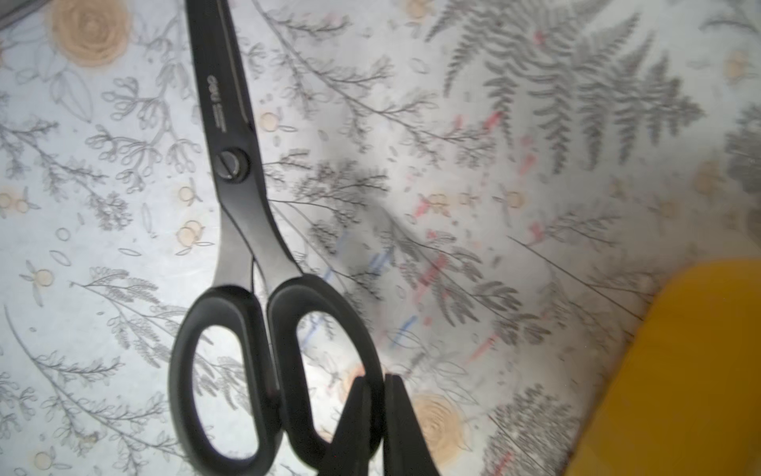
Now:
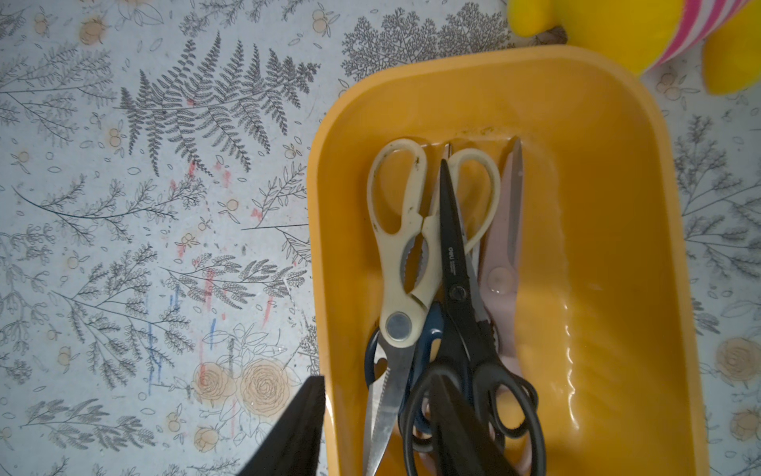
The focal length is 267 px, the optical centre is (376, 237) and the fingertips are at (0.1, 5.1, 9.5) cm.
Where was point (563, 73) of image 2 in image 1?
out of view
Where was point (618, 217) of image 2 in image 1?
out of view
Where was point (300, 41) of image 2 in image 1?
[702, 70]
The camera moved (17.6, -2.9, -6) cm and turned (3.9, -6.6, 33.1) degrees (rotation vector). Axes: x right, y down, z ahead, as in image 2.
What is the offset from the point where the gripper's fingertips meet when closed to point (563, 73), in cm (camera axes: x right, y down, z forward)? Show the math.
In image 1: out of view, so can't triangulate
Estimated depth ≈ 12.5 cm
Right of the camera ≈ 8.8 cm
Down from the camera ≈ -7.2 cm
From the fingertips = (right, down, depth) - fingertips = (8.8, -7.2, 12.5) - (0.1, 5.1, 9.5) = (8.7, -12.3, 3.0) cm
Between the fingers? no
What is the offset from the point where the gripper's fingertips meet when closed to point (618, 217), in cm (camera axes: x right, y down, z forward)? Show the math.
In image 1: out of view, so can't triangulate
Estimated depth ≈ 13.8 cm
Right of the camera = (x - centre x) * depth / focal length = (618 - 376) * 13.8 / 267 = 12.5 cm
Down from the camera = (y - centre y) * depth / focal length = (217 - 237) * 13.8 / 267 = -1.0 cm
From the fingertips = (right, down, depth) - fingertips = (12.5, -1.0, 13.8) - (0.1, 5.1, 9.5) = (12.4, -6.1, 4.3) cm
Between the fingers? no
